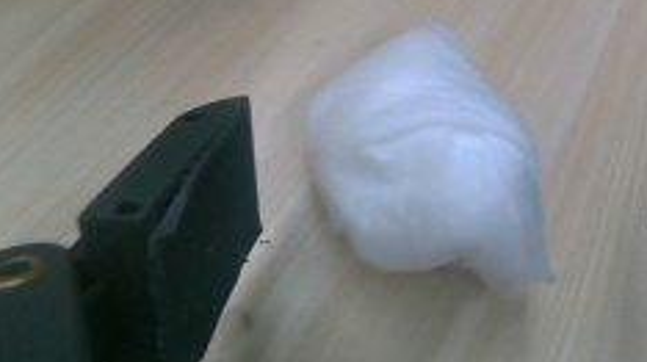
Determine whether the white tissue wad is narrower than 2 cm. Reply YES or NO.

NO

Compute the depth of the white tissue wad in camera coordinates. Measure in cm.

The camera is separated from the white tissue wad by 11.4 cm.

